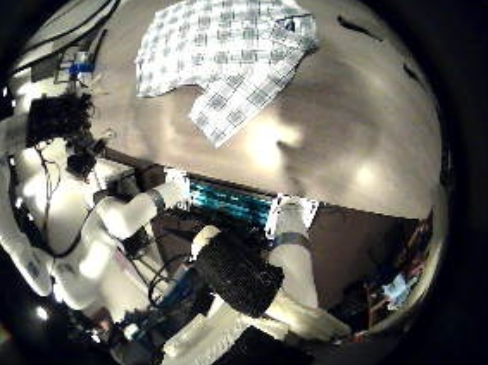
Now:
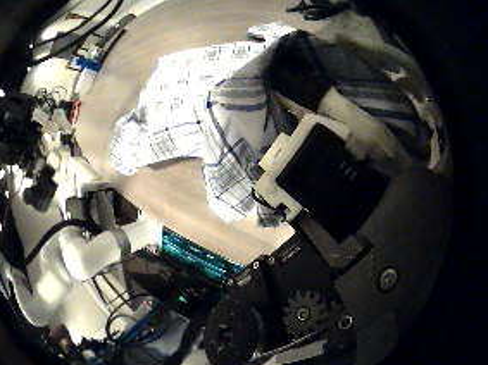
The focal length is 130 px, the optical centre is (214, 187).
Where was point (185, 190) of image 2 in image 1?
[202, 136]
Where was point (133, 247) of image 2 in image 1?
[166, 205]
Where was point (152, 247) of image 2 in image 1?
[183, 204]
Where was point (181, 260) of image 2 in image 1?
[209, 208]
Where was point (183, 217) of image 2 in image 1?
[205, 160]
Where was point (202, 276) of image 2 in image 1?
[229, 218]
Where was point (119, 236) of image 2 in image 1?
[153, 195]
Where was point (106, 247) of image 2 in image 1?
[143, 204]
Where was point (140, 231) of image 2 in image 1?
[170, 190]
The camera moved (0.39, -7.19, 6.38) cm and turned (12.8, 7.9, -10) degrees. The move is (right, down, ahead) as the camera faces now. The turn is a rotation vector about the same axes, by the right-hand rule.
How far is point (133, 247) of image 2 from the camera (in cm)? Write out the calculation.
In image 1: (166, 205)
Lens distortion: too large to triangulate
Estimated depth: about 34.8 cm
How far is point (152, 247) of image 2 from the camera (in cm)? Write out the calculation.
In image 1: (183, 204)
Lens distortion: too large to triangulate
Estimated depth: about 46.5 cm
